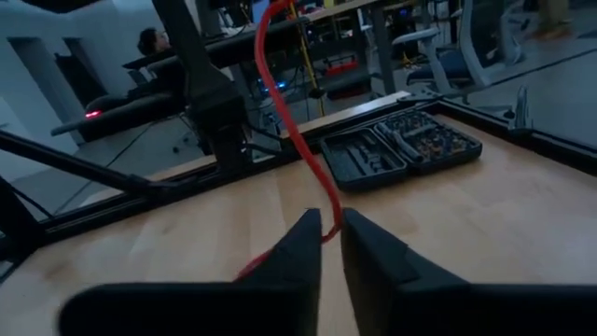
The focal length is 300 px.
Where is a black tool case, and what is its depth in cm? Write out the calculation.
Location: (367, 167)
Edges: (330, 168), (393, 150)
Span in pixels = √((393 − 330)² + (168 − 150)²) = 66 px
Real span ≈ 9.0 cm
Depth = focal length × real span ÷ span in pixels = 300 × 9.0 ÷ 66 = 40.9 cm
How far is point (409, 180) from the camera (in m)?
0.37
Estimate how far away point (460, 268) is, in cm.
24.0
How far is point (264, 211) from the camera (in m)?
0.40
